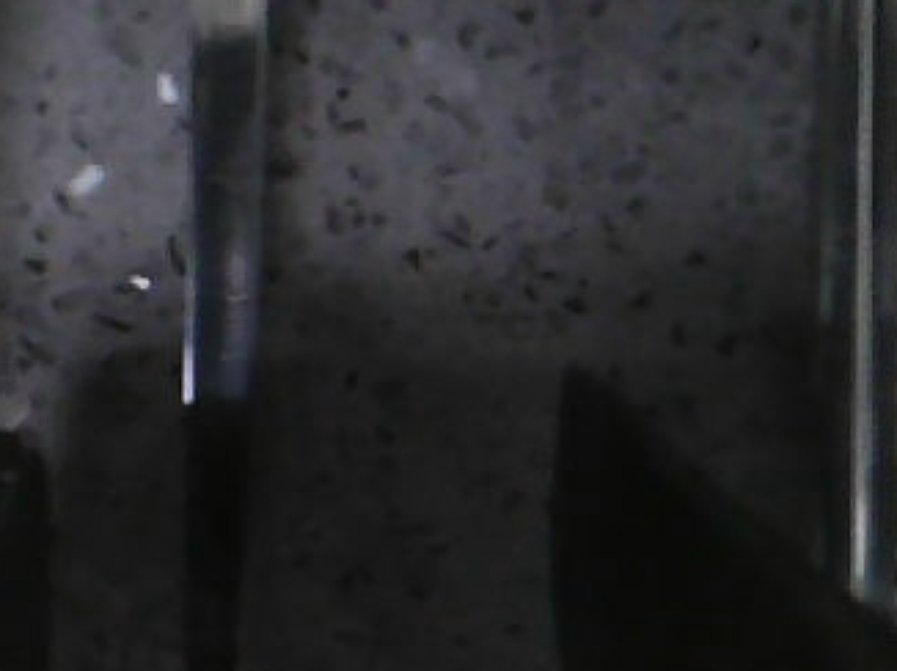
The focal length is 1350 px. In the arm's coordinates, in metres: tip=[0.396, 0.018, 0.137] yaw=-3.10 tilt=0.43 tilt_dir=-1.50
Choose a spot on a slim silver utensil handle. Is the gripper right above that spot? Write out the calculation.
Slim silver utensil handle: at (235, 48)
Where the gripper would land: (320, 486)
Offset right in the image ≈ -0.007 m
Offset up in the image ≈ 0.044 m
Image right, in the arm's axes = (cos(yaw), sin(yaw)) = (cos(-3.10), sin(-3.10)) = (-0.999, -0.042)
Image up, in the arm's axes = (-sin(yaw), cos(yaw)) = (0.042, -0.999)
Move = offset right × image right + offset up × image up = -0.007 × (-0.999, -0.042) + 0.044 × (0.042, -0.999) = (0.009, -0.044) m
Target = tip + move = (0.396, 0.018) + (0.009, -0.044) = (0.405, -0.026) m
Length of the move = √(0.009² + (-0.044)²) = 0.045 m
Lined up (within 0.02 m)? 0.045 ≥ 0.02, so no
